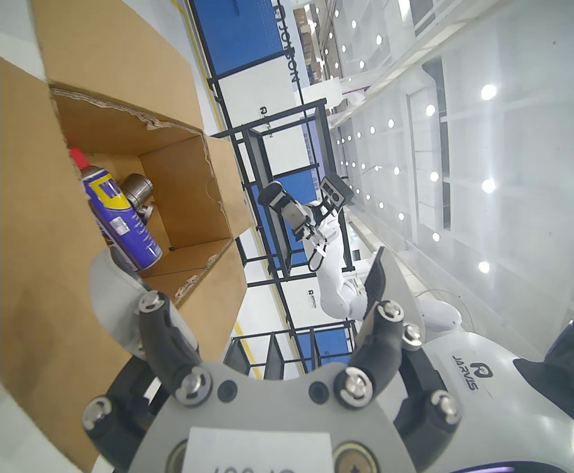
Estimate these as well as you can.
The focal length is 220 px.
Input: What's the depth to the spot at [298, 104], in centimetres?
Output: 275.6 centimetres.
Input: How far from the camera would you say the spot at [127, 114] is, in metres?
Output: 0.251 metres.
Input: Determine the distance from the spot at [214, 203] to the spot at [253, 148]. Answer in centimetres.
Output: 61.1 centimetres.
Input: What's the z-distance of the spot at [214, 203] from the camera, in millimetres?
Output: 463 millimetres.
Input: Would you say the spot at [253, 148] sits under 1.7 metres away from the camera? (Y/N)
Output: Y.
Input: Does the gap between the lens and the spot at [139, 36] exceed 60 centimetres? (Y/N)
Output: N.
